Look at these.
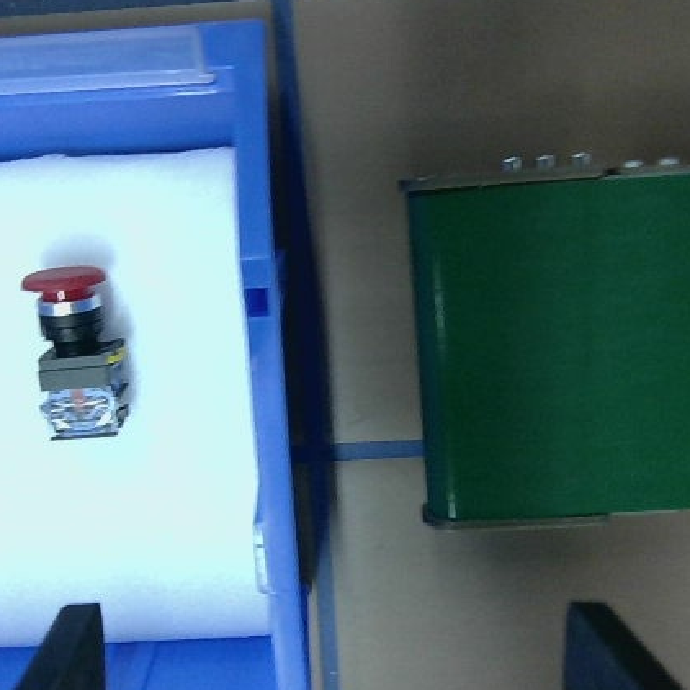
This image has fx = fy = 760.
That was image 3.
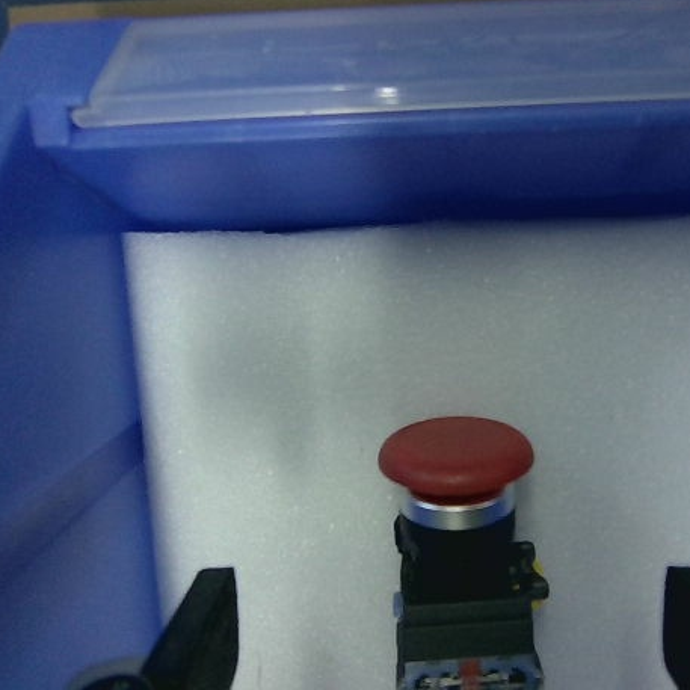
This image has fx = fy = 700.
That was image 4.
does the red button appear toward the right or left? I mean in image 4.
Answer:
right
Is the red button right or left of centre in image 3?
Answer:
left
